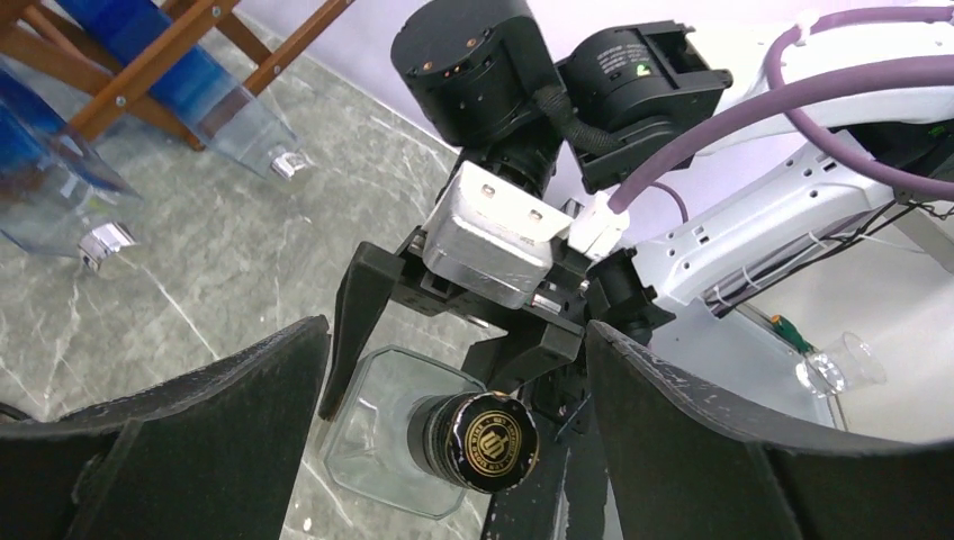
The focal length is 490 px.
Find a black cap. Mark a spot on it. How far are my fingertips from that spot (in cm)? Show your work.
Where the fingertips would meet: pixel (455, 330), depth ≈ 14.9 cm
Black cap: pixel (471, 430), depth ≈ 13.8 cm
Ahead = object depth − fingertip depth = 13.8 − 14.9 = -1.1 cm
Right of the fingertips ≈ 0.5 cm
Down from the fingertips ≈ 2.7 cm
Straight-line distance = √(ahead² + right² + down²) = √((-1.1)² + 0.5² + 2.7²) = 3.0 cm
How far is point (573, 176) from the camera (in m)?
0.756
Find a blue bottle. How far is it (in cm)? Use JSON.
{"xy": [68, 199], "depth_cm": 30.8}
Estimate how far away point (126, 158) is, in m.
0.451
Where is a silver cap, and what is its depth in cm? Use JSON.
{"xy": [110, 236], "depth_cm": 31.8}
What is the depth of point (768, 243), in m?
0.402
